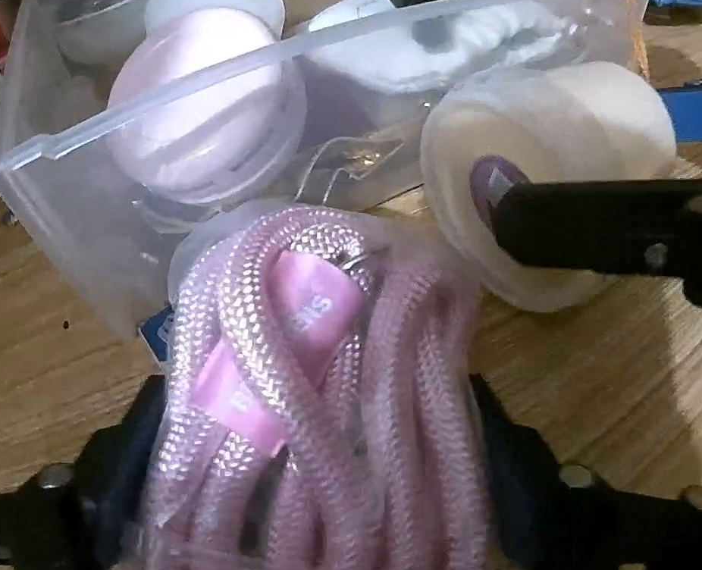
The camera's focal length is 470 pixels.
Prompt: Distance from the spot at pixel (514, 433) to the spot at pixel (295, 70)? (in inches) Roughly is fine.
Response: It comes to 4 in.

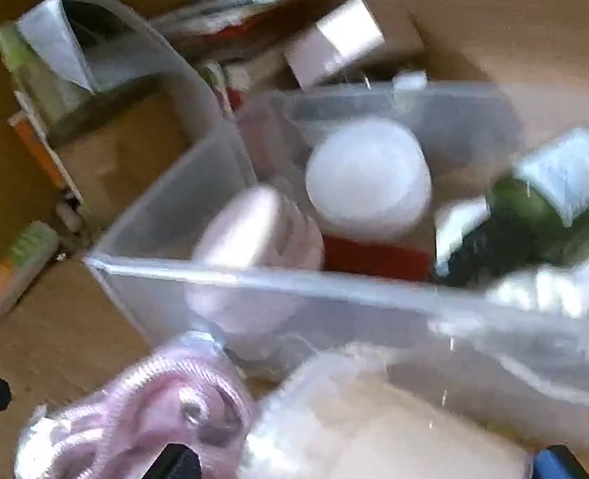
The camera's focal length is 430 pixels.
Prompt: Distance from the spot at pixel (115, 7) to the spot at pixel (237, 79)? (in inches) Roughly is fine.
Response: It comes to 4 in.

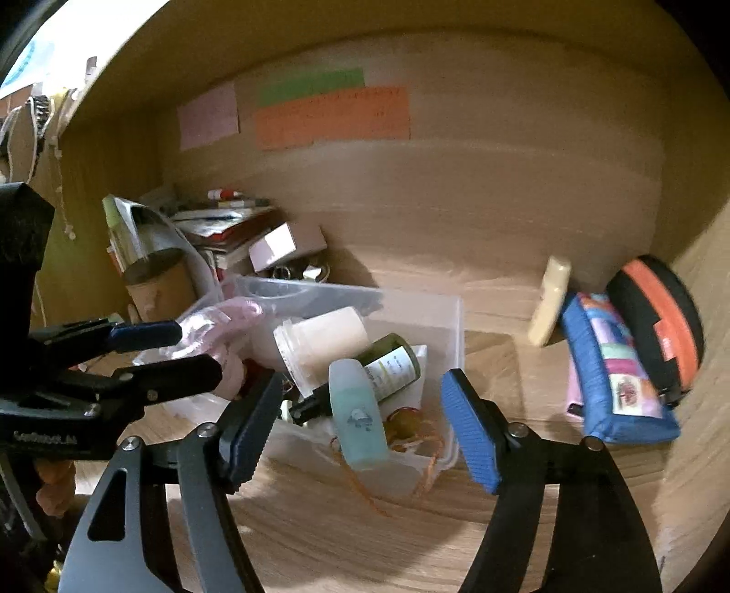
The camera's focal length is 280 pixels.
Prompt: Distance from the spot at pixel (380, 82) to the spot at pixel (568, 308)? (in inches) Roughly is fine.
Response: It comes to 13 in.

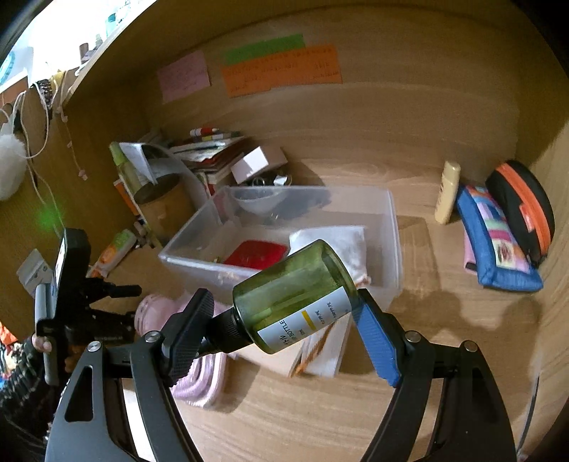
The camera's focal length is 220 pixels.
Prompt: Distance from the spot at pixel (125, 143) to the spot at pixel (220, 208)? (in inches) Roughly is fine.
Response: It comes to 8 in.

